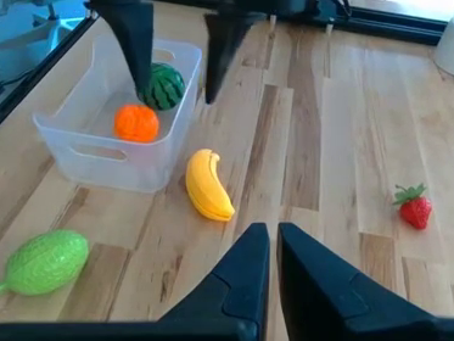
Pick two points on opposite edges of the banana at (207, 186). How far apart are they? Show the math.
Physical size ≈ 3.6 cm
Opposite edges: (188, 192), (220, 183)
Size in pixels = √((220 - 188)² + (192 - 183)²) = 33 px
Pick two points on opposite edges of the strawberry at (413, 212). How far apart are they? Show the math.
Physical size ≈ 4.3 cm
Opposite edges: (412, 188), (414, 227)
Size in pixels = √((414 - 412)² + (227 - 188)²) = 39 px
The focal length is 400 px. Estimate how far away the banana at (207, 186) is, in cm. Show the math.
Depth = focal length × physical size / size in pixels = 400 × 3.6 / 33 = 43.6 cm
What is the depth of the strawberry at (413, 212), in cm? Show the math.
Depth = focal length × physical size / size in pixels = 400 × 4.3 / 39 = 44.1 cm
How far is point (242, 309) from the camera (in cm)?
6.1
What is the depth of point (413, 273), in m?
0.400
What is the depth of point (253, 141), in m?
0.511
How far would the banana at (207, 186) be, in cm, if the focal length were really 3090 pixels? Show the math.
Depth = focal length × physical size / size in pixels = 3090 × 3.6 / 33 = 337.1 cm
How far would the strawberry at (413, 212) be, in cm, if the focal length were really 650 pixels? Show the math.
Depth = focal length × physical size / size in pixels = 650 × 4.3 / 39 = 71.7 cm
